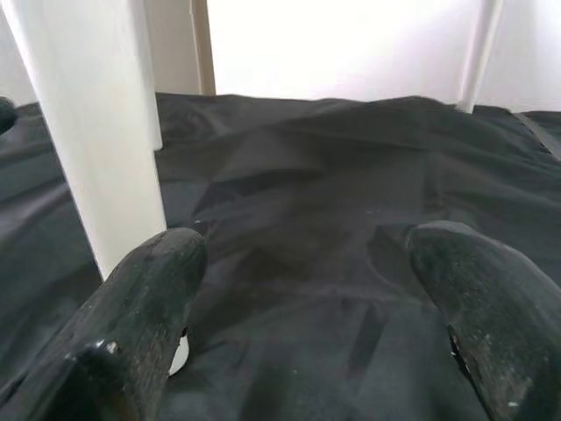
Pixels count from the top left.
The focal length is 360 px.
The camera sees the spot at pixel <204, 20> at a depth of 25.6in.
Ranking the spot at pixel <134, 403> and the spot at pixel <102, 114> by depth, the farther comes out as the spot at pixel <102, 114>.
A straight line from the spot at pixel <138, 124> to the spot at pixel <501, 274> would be 4.9in long.
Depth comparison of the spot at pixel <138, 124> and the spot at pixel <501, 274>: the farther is the spot at pixel <138, 124>.
